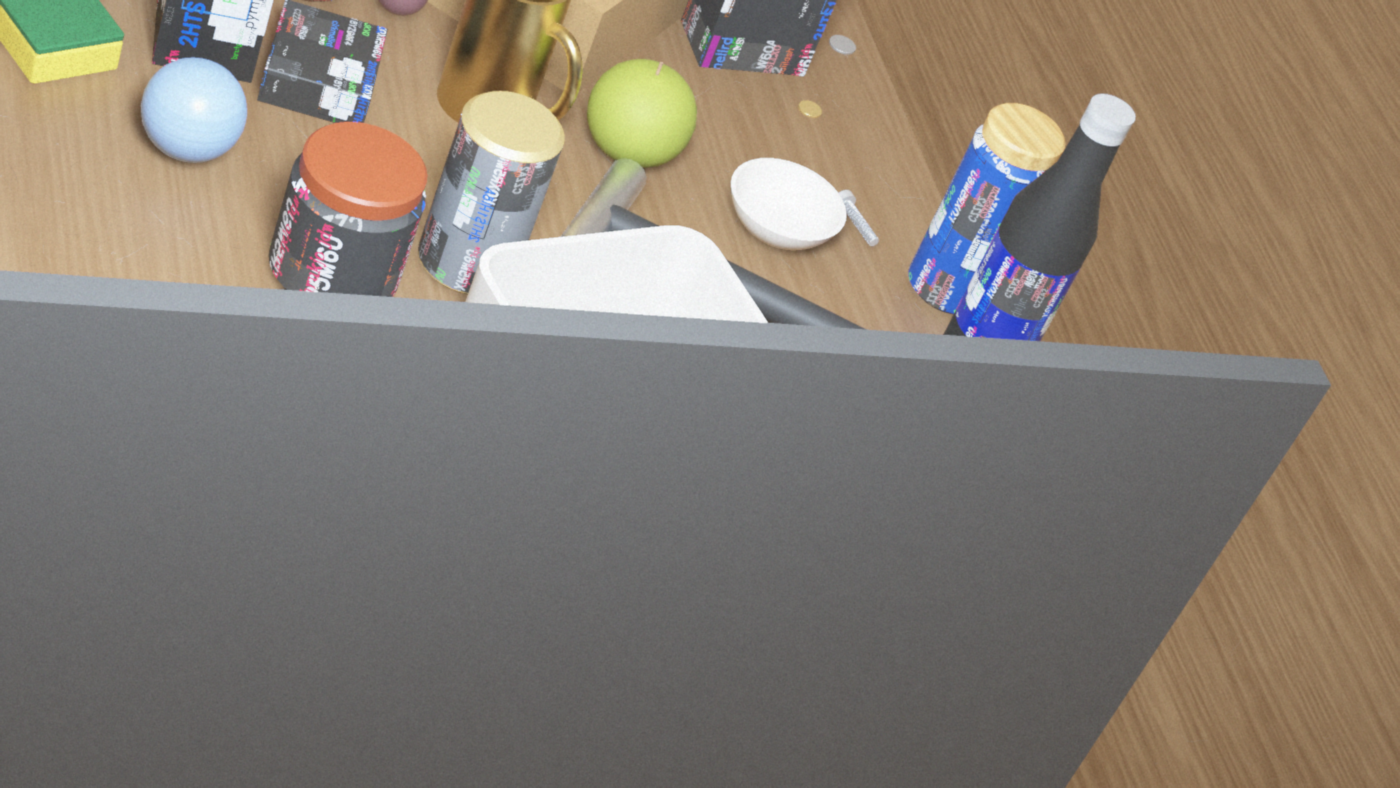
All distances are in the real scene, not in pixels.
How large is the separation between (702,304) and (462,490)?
35.1 centimetres

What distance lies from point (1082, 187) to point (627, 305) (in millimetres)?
303

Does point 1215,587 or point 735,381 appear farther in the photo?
point 1215,587

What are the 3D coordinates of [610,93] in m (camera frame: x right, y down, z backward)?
(-0.061, -0.205, -1.839)

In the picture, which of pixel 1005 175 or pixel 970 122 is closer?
pixel 1005 175

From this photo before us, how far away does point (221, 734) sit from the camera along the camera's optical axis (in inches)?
60.41

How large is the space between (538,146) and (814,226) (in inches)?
11.36

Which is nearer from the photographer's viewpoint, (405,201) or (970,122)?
(405,201)

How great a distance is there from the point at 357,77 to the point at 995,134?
427 mm

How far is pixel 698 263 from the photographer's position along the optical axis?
1.74 meters

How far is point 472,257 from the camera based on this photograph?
67.17 inches

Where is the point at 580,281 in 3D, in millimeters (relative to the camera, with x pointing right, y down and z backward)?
(-76, -72, -1716)

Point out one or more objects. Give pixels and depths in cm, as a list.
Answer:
- bowl (786, 204): 189.7 cm
- can (489, 184): 166.7 cm

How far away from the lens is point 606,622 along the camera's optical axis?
154.2 centimetres

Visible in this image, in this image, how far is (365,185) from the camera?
1.63 metres

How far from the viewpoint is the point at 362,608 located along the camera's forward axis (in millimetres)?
1482

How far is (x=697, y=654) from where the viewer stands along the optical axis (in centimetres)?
158.5

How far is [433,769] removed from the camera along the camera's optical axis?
1607 millimetres
